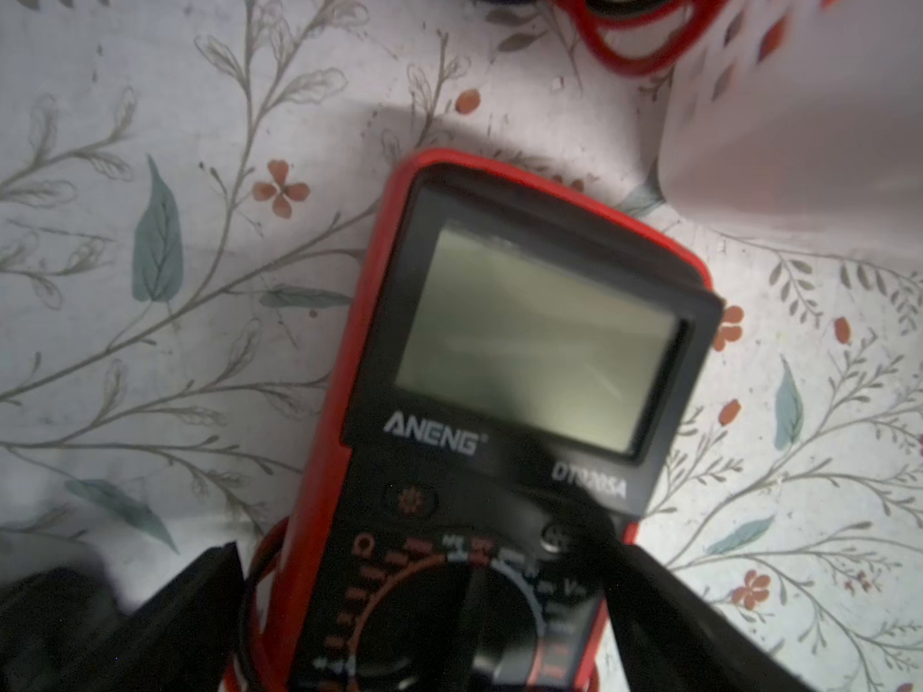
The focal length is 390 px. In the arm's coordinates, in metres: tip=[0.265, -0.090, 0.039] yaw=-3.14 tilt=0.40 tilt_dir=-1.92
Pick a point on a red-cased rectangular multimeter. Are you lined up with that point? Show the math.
Red-cased rectangular multimeter: at (532, 325)
Where the gripper would land: (418, 565)
Error right in the image: about 0.025 m
Error up in the image: about 0.055 m
Image right, in the arm's axes = (cos(yaw), sin(yaw)) = (cos(-3.14), sin(-3.14)) = (-1.000, -0.002)
Image up, in the arm's axes = (-sin(yaw), cos(yaw)) = (0.002, -1.000)
Move = error right * image right + error up * image up = 0.025 * (-1.000, -0.002) + 0.055 * (0.002, -1.000) = (-0.025, -0.055) m
Target = tip + move = (0.265, -0.090) + (-0.025, -0.055) = (0.240, -0.145) m
Length of the move = sqrt((-0.025)^2 + (-0.055)^2) = 0.060 m
Lined up (within 0.02 m)? 0.060 >= 0.02, so no
